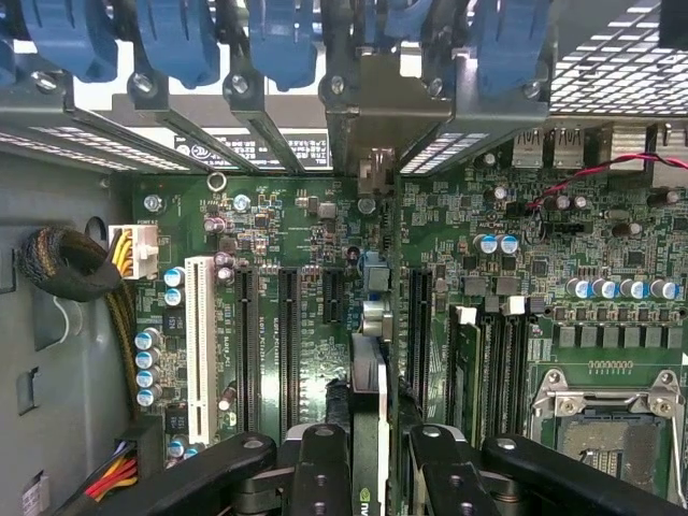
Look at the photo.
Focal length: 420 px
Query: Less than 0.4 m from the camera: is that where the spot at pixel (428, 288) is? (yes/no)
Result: yes
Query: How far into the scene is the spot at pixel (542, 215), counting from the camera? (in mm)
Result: The depth is 198 mm.
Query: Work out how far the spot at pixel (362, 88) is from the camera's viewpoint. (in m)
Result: 0.088 m, roughly.
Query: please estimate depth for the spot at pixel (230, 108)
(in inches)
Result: It's roughly 3.5 in from the lens.
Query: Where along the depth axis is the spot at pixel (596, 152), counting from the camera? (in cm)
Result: It's 18.0 cm away.
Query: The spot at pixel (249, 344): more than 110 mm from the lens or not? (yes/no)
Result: yes
